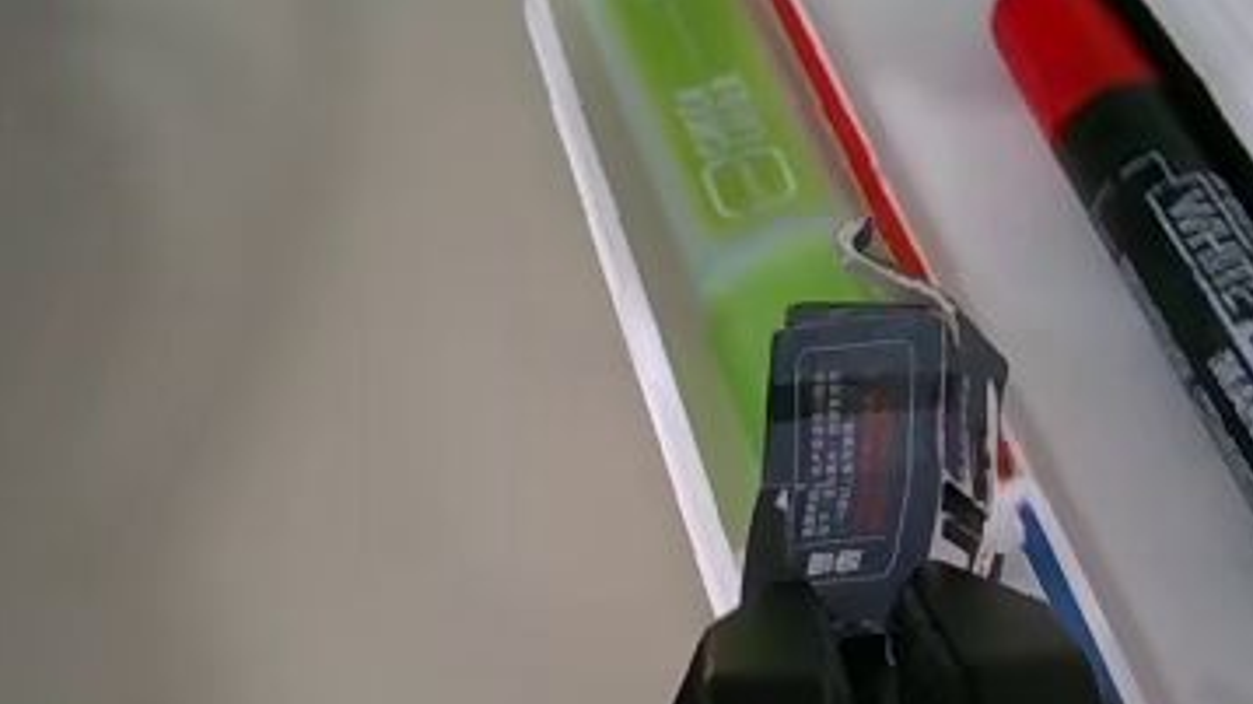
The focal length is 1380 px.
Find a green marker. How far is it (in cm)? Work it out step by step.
Position in the image: (754, 201)
Opposite edges: (667, 205), (819, 150)
Apparent span = sqrt((819 - 667)^2 + (205 - 150)^2) = 162 px
Actual span: about 2.2 cm
Depth = focal length * actual span / apparent span = 1380 * 2.2 / 162 = 18.7 cm
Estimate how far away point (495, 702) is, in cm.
18.7
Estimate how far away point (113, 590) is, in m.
0.205
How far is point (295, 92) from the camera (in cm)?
25.4
